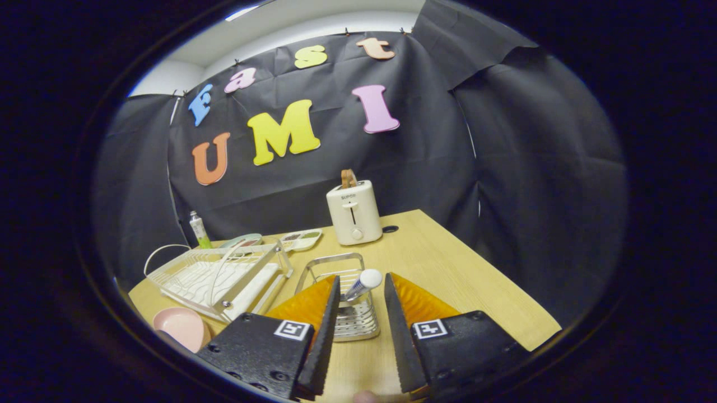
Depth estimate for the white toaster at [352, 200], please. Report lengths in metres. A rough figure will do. 0.42 m
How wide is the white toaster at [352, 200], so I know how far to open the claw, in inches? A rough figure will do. 4 in
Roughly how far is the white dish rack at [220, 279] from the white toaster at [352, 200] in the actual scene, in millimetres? 405 mm
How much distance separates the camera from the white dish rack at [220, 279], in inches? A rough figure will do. 11 in
